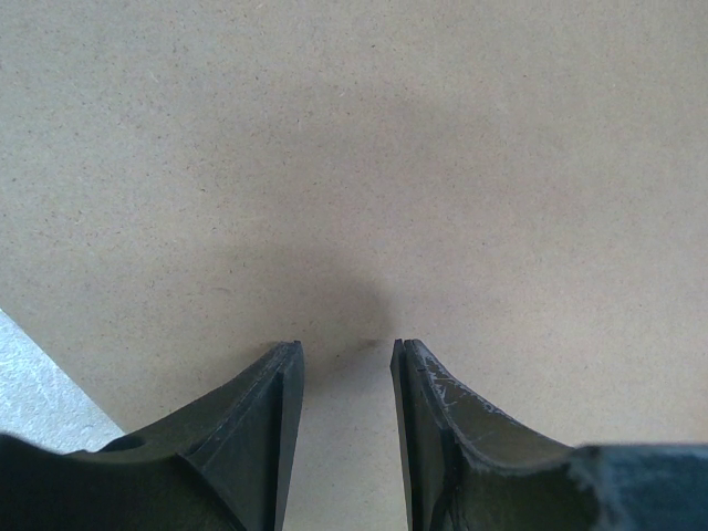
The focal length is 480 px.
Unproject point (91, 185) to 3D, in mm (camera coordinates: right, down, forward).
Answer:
(-72, -22, 133)

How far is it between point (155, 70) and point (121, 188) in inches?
1.32

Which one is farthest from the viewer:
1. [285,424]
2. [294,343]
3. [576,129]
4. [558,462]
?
[576,129]

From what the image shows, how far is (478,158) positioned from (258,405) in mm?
107

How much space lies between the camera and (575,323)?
0.589ft

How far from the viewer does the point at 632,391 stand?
0.193m

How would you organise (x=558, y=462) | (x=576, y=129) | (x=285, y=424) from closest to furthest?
1. (x=558, y=462)
2. (x=285, y=424)
3. (x=576, y=129)

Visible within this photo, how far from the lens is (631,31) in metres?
0.162

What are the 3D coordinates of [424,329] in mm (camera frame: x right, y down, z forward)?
(25, 22, 164)

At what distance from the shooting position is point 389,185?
0.152 m

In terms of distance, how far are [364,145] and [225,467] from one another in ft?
0.334

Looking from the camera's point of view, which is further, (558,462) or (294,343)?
(294,343)

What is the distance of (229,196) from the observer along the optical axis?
0.141 m

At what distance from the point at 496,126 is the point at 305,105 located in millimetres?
63

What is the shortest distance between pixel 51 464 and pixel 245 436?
0.160 ft

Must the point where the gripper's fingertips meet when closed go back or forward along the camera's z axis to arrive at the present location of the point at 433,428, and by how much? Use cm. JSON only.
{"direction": "back", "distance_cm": 6.6}

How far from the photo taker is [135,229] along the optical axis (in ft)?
0.450

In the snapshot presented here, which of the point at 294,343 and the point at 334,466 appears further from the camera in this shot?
the point at 334,466

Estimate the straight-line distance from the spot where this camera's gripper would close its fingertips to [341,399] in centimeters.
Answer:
2.4

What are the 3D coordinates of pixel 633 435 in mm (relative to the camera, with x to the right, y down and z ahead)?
(121, 74, 199)

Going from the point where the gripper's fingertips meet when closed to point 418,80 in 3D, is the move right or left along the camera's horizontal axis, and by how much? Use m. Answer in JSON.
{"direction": "right", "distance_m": 0.021}

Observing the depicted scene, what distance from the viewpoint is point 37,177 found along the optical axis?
0.425 ft

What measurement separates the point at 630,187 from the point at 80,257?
0.186 metres

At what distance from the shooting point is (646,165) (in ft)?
0.570

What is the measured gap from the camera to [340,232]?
0.151 meters

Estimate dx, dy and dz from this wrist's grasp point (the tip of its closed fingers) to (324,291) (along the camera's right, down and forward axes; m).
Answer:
(-0.008, -0.018, 0.005)
